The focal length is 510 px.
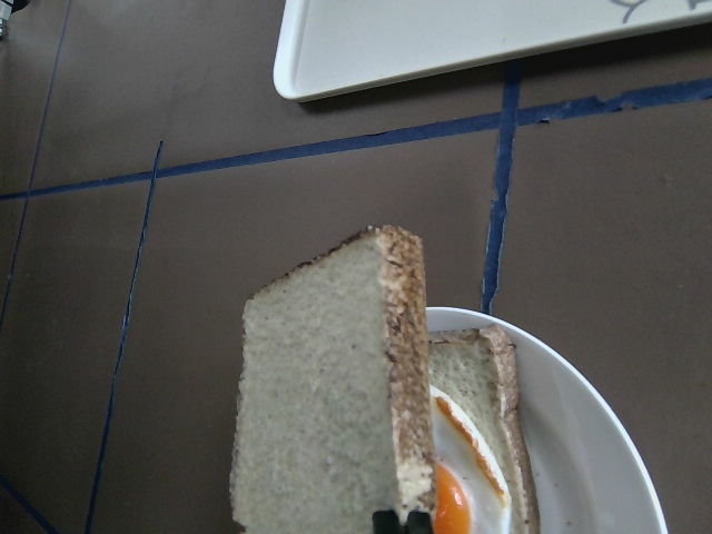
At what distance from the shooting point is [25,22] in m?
1.081

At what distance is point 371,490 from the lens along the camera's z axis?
13.7cm

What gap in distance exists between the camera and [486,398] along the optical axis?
8.91 inches

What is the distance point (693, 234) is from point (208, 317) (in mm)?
362

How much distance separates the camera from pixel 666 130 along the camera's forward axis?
24.1cm

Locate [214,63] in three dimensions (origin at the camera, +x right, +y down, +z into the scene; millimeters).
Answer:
(-146, -206, 526)

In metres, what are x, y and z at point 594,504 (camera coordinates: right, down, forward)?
(0.097, 0.097, 0.209)

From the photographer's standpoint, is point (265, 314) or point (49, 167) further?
point (49, 167)

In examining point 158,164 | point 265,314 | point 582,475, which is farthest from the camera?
point 158,164

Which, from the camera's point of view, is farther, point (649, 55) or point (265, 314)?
point (649, 55)

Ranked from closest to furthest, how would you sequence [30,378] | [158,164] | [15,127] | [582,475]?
[582,475] < [158,164] < [30,378] < [15,127]

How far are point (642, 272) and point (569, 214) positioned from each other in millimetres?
46

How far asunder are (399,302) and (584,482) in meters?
0.132

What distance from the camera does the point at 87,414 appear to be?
0.560m

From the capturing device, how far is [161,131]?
571 mm

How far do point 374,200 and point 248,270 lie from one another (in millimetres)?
135

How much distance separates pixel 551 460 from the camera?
0.227 meters

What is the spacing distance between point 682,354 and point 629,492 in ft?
0.215

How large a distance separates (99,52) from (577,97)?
72.2 cm

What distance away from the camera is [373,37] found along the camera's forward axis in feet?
1.259

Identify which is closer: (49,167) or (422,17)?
(422,17)

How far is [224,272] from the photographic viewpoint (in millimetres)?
447

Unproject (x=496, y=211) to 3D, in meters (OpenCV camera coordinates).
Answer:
(0.079, -0.030, 0.290)
